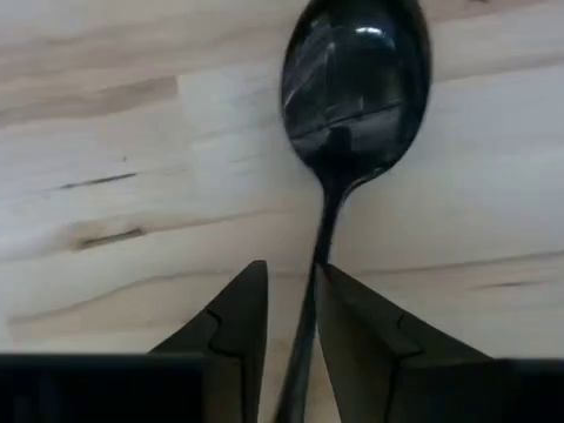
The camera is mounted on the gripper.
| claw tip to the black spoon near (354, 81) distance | 6.0 centimetres |
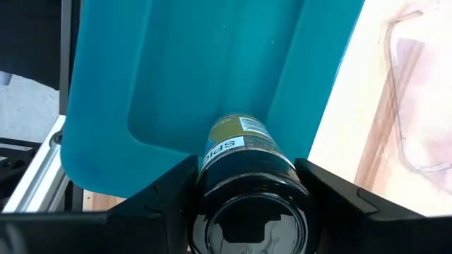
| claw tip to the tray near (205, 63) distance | 9.8 centimetres |
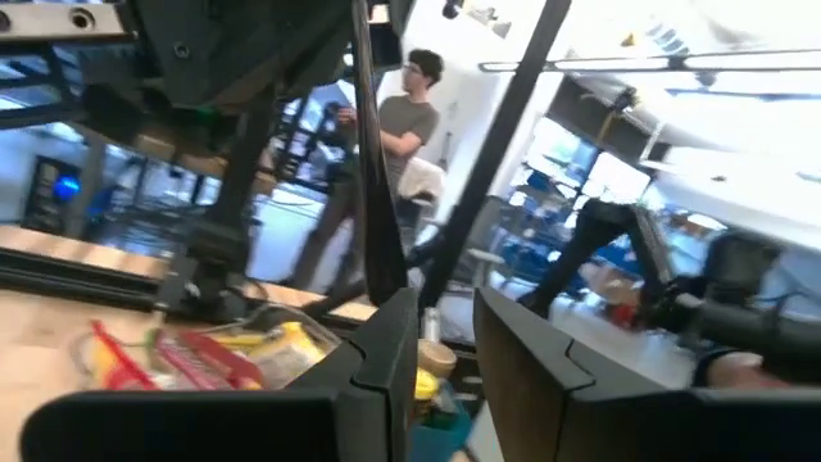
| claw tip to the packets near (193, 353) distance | 34.1 centimetres |
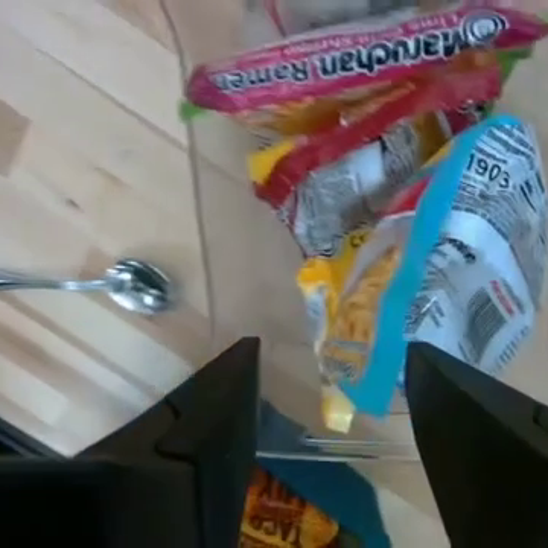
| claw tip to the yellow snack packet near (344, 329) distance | 5.3 centimetres |
